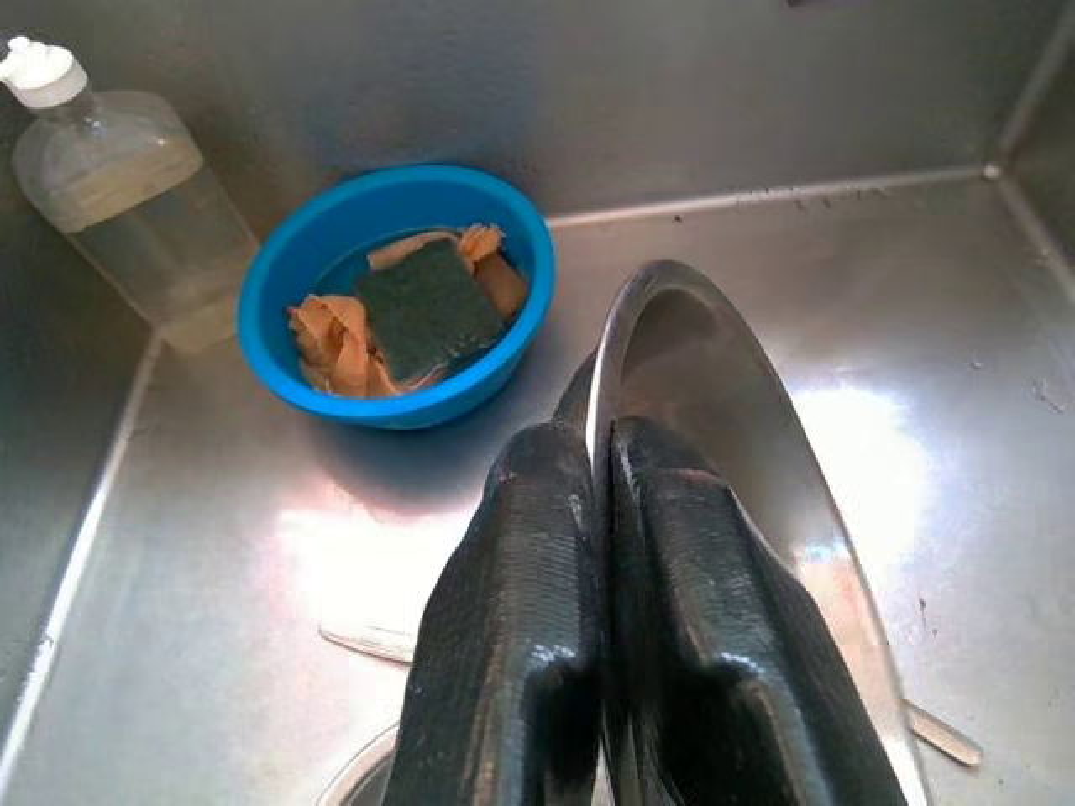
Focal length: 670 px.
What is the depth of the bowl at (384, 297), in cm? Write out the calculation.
True size: about 16.3 cm
Endpoints: (241, 297), (551, 297)
Size in the image = 551 - 241 = 310 px
Depth = focal length * true size / size in the image = 670 * 16.3 / 310 = 35.2 cm
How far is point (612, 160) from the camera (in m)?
0.383
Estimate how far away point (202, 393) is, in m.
0.378
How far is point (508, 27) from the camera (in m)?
0.317
